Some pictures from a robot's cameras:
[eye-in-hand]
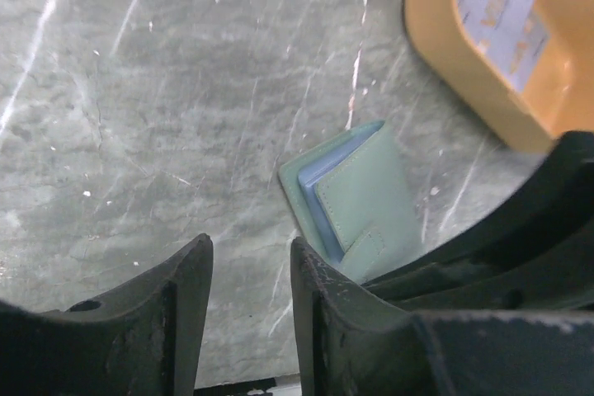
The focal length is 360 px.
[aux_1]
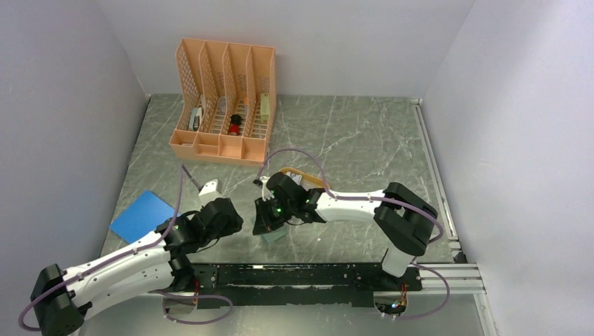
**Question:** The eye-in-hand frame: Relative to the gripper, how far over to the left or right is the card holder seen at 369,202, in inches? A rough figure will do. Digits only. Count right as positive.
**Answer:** 3

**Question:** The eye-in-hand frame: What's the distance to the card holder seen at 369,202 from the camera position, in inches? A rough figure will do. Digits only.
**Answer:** 9

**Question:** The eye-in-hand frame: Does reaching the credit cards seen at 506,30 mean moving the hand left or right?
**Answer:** right

